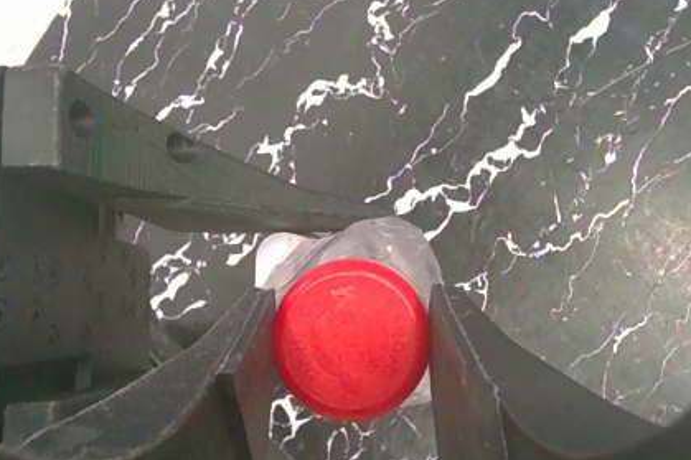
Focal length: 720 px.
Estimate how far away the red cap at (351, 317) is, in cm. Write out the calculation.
Real span: about 3.2 cm
Opposite edges: (351, 259), (351, 421)
Span in pixels = 421 - 259 = 162 px
Distance from the camera = focal length * real span / span in pixels = 720 * 3.2 / 162 = 14.2 cm
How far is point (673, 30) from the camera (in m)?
0.438
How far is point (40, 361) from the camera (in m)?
0.161
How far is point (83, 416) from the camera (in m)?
0.081
